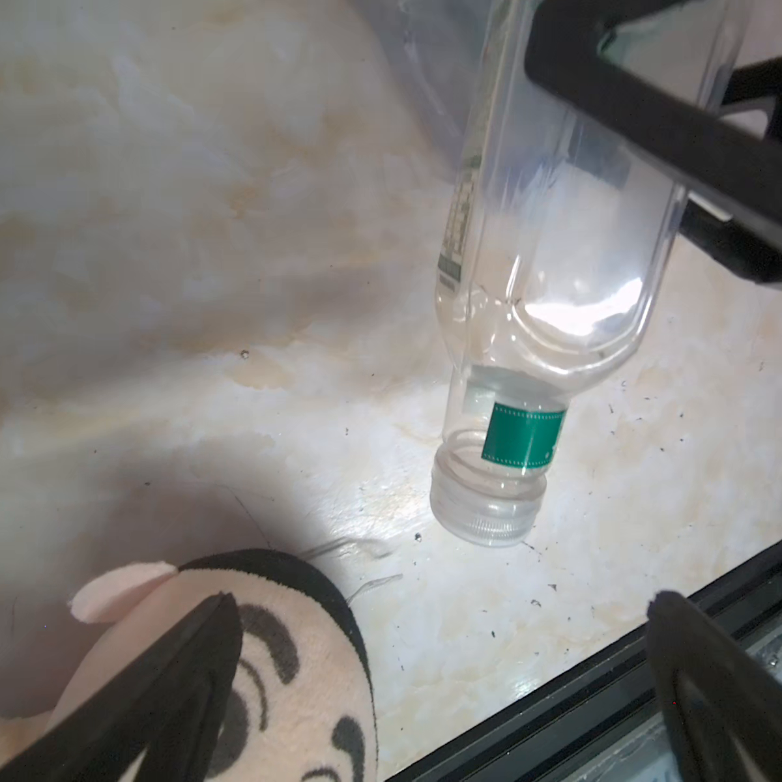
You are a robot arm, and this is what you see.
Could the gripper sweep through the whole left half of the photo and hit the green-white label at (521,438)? No.
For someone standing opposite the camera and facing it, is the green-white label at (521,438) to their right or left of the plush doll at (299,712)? Left.
